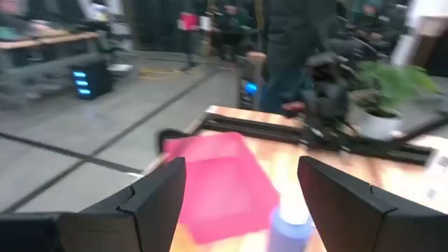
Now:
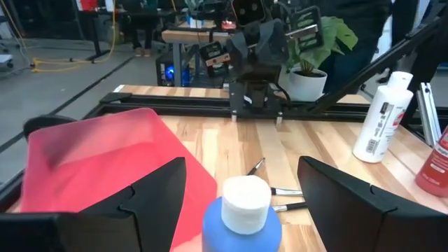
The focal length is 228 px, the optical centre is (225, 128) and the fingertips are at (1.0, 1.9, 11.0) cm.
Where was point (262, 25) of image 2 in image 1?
[330, 85]
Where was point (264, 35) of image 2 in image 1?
[330, 93]
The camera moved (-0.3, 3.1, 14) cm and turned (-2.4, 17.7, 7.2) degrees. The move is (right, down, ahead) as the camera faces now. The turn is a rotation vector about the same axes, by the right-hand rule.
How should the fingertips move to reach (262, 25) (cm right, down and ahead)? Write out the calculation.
In image 1: (330, 85)
Lens distortion: small
Without the rotation = (330, 85) rotated by (2.4, -17.7, -7.2) degrees = (248, 71)
Disparity in y = 71 − 25 = 46 px
Pixels from centre = 71 − 128 = -57 px
Depth = (focal length × move down − pixels from centre × move ahead) / disparity = (228 × 3.1 − (-57) × 14) / 46 = (706.8 − (-798)) / 46 = 1504.8 / 46 = 32.7 cm
Right of the camera = (x − centre x) × depth / focal length = (262 − 225) × 32.7 / 228 = 5.3 cm
Down from the camera = (y − centre y) × depth / focal length = (25 − 128) × 32.7 / 228 = -14.8 cm
From the fingertips = (right, down, depth) − fingertips = (5.3, -14.8, 32.7) − (1.0, 1.9, 11.0) = (4.3, -16.7, 21.7) cm
Between the fingers? no
